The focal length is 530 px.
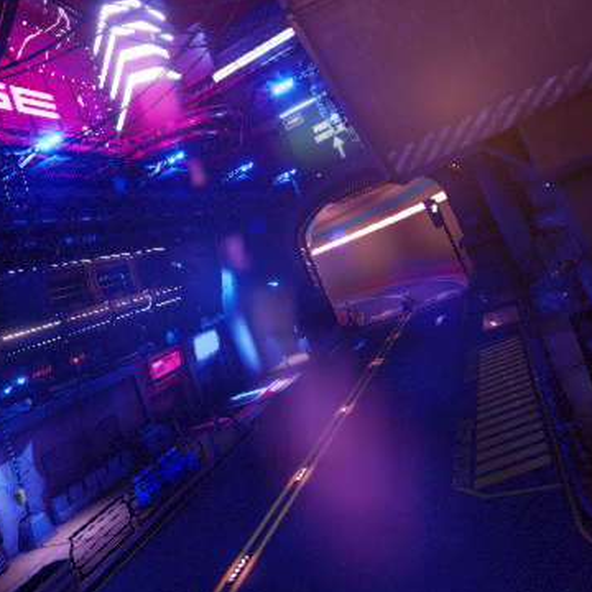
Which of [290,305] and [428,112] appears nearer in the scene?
[428,112]

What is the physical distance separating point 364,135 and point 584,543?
8668 mm

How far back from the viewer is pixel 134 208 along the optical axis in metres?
24.7

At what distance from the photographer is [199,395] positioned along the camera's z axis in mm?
34704

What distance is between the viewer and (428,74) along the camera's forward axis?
10713 millimetres

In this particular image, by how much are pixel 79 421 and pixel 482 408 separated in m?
17.7

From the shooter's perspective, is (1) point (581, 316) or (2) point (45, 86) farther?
(2) point (45, 86)

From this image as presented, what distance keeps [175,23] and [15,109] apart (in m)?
27.9

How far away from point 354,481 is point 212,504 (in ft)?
17.4

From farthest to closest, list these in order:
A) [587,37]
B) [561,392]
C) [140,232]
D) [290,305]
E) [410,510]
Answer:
[290,305] → [140,232] → [561,392] → [410,510] → [587,37]

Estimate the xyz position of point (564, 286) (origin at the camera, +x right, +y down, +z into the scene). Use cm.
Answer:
(1342, -82, 2978)

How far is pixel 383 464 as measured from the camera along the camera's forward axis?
17768 millimetres

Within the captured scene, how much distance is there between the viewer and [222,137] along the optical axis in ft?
122

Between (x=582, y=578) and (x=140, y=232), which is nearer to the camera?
(x=582, y=578)

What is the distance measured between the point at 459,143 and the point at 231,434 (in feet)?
62.7

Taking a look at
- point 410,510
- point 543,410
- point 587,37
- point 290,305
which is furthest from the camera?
point 290,305

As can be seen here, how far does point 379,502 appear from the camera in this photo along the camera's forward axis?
15495 mm

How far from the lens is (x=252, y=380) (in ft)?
130

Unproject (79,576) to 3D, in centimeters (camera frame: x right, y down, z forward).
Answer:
(-654, 816, 1636)

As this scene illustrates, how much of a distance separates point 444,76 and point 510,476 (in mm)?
9660

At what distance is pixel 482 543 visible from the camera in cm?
1232

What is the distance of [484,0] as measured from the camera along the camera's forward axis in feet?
31.5

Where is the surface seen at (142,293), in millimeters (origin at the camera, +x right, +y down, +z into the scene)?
(-12376, -292, 40986)
